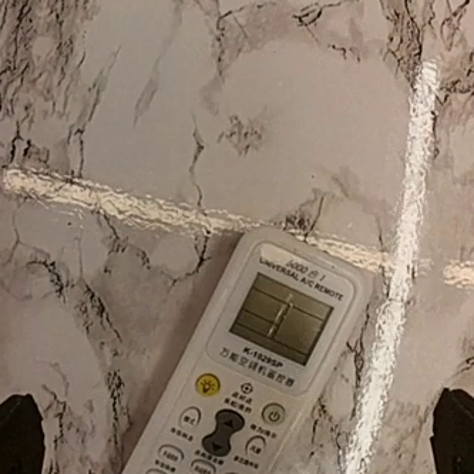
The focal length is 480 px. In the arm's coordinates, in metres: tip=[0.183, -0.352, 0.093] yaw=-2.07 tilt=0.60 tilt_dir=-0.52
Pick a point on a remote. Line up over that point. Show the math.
Remote: at (254, 370)
Where the gripper would land: (236, 369)
Gap right in the picture ≈ 0.006 m
Gap up in the picture ≈ 0.000 m
Picture right, in the arm's axes = (cos(yaw), sin(yaw)) = (cos(-2.07), sin(-2.07)) = (-0.479, -0.878)
Picture up, in the arm's axes = (-sin(yaw), cos(yaw)) = (0.878, -0.479)
Move = gap right × picture right + gap up × picture up = 0.006 × (-0.479, -0.878) + 0.000 × (0.878, -0.479) = (-0.003, -0.005) m
Goal = tip + move = (0.183, -0.352) + (-0.003, -0.005) = (0.180, -0.357) m
Length of the move = √((-0.003)² + (-0.005)²) = 0.006 m
Lined up before moving (within 0.02 m)? 0.006 < 0.02, so yes
